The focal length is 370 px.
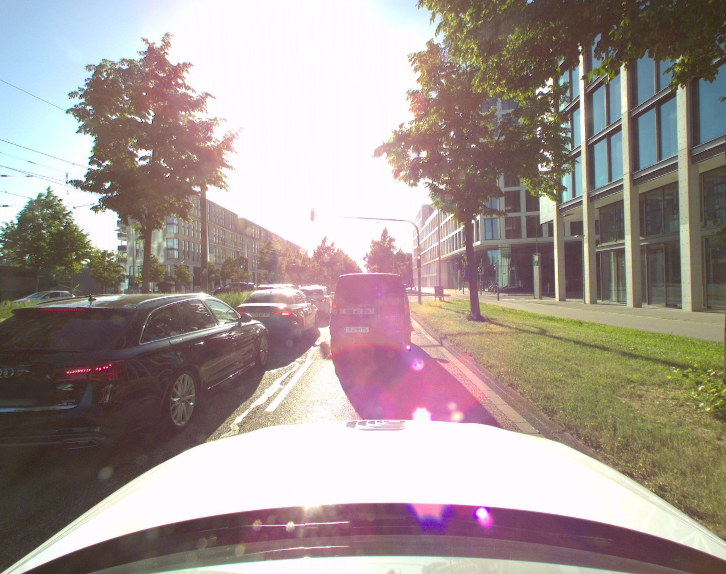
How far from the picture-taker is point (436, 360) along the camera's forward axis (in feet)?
23.8

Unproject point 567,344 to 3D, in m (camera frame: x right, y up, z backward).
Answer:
(4.52, -1.24, -7.96)

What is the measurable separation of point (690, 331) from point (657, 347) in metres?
4.83

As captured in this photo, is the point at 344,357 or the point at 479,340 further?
the point at 479,340

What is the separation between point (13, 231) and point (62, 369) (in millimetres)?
42695

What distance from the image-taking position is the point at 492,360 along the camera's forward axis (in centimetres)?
635

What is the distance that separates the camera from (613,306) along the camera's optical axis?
20.5 meters

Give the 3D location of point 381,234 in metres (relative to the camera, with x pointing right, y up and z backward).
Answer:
(3.61, 9.68, -68.67)

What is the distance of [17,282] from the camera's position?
3511 cm

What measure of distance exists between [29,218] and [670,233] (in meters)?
48.8

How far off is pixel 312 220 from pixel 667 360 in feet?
65.5

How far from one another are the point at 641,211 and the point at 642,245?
6.22 ft

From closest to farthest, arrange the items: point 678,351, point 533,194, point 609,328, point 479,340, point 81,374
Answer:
point 81,374 < point 678,351 < point 479,340 < point 609,328 < point 533,194

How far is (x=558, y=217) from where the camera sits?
28207mm

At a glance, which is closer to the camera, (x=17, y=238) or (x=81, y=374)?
(x=81, y=374)

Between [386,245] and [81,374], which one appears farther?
[386,245]

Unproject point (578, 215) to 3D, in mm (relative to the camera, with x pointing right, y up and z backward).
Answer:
(17606, 5734, -29309)

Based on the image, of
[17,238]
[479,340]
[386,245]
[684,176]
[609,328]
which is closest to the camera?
[479,340]

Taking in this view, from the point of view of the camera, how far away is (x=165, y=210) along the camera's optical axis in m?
15.1

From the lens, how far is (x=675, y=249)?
19.7 metres

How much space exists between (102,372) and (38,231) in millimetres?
42768

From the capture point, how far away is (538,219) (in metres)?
39.4

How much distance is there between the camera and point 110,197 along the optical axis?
1296 cm
